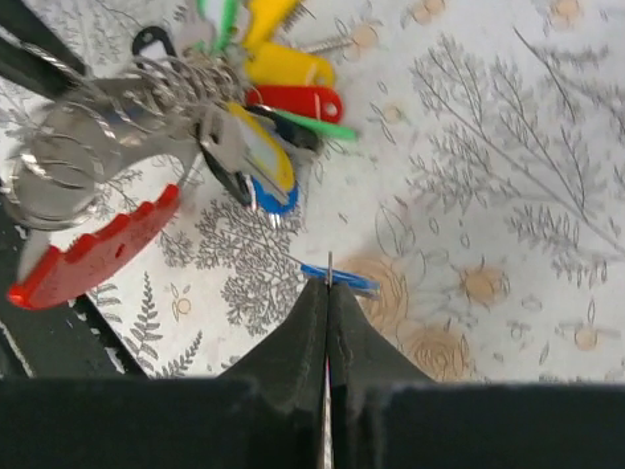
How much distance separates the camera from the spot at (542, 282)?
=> approx. 22.2cm
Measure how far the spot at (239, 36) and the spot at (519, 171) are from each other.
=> approx. 15.4cm
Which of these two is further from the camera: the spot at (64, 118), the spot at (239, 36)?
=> the spot at (239, 36)
